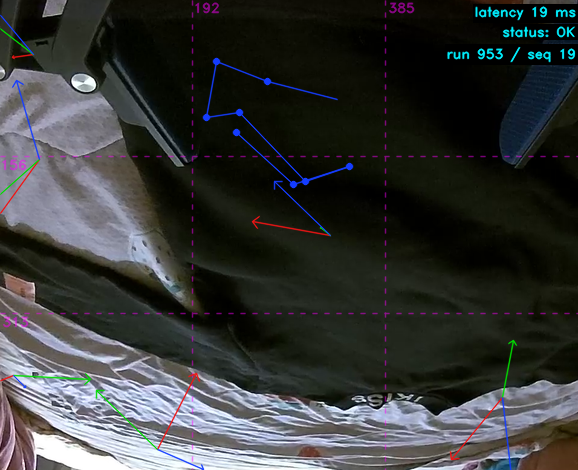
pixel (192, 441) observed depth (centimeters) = 60.2
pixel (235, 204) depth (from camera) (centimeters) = 23.1
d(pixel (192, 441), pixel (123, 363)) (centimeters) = 28.5
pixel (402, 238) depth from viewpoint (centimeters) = 23.3
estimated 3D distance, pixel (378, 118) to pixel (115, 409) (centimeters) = 64.5
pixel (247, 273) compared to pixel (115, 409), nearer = pixel (247, 273)
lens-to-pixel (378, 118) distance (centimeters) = 17.7
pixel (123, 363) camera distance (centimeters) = 42.3
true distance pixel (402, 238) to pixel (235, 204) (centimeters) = 10.9
